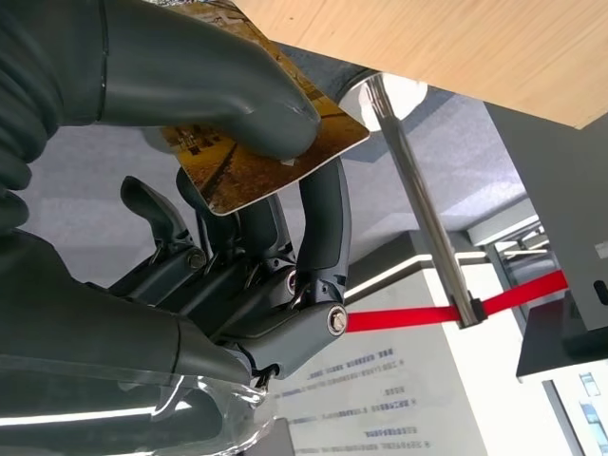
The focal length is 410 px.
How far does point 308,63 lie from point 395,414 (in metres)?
2.83

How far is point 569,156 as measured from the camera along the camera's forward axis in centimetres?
87.1

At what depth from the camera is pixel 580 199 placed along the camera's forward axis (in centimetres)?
84.0

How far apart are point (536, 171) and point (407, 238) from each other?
2.24 meters

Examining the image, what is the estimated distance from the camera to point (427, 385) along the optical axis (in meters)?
2.97

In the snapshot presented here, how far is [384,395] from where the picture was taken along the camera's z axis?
3285mm

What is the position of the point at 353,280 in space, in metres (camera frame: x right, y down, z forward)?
(0.434, 0.460, 3.560)

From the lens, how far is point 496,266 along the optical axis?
3.56 meters

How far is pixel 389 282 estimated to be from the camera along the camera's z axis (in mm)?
3250

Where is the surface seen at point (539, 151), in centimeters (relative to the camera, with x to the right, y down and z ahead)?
(53.2, -17.3, 91.8)

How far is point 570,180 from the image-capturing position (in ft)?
2.83

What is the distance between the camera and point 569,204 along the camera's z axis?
0.85 m

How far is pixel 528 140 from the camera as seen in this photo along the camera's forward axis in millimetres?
940

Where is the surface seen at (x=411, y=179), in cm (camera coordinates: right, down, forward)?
(37.5, -17.0, 142.3)
